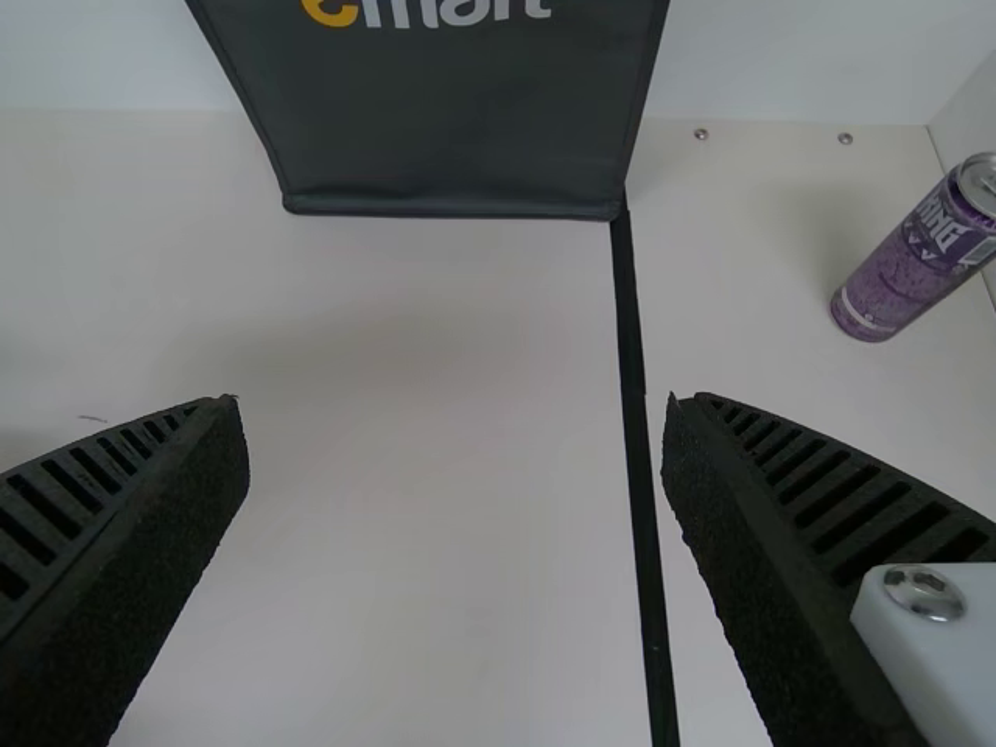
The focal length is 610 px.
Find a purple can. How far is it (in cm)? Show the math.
Pixel: (917, 257)
Edges: (899, 222), (962, 282)
Size in the image = sqrt((962 - 899)**2 + (282 - 222)**2) = 87 px
Physical size ~ 5.8 cm
Distance from the camera = focal length * physical size / size in the image = 610 * 5.8 / 87 = 40.7 cm
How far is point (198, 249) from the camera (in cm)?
51.9
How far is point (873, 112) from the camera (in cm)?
59.1
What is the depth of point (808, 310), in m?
0.508
